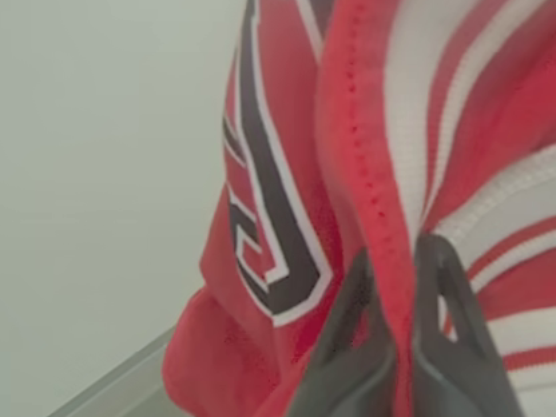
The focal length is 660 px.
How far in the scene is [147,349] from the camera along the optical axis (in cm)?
80.7

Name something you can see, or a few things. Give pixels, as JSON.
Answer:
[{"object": "garment", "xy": [529, 70]}]

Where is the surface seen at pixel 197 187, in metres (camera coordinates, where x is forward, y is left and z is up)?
(0.778, 0.091, 0.024)

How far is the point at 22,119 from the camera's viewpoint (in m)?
0.648

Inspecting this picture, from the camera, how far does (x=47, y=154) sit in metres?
0.672

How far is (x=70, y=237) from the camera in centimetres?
71.3

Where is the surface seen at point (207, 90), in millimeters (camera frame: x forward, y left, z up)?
(745, 76, 130)

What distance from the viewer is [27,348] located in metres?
0.731

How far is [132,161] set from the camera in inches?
28.49

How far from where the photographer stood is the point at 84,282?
74.1cm

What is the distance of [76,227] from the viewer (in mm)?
715
